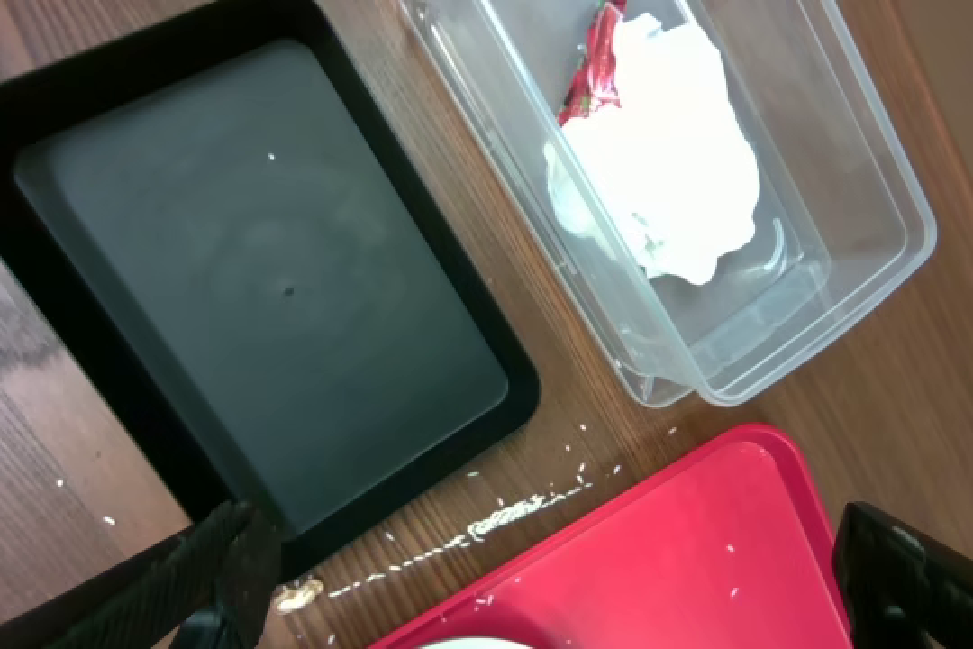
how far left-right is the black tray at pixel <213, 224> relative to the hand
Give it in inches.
7 inches to the left.

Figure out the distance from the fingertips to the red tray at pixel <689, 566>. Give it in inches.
14 inches.

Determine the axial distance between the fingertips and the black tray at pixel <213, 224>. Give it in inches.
10 inches.

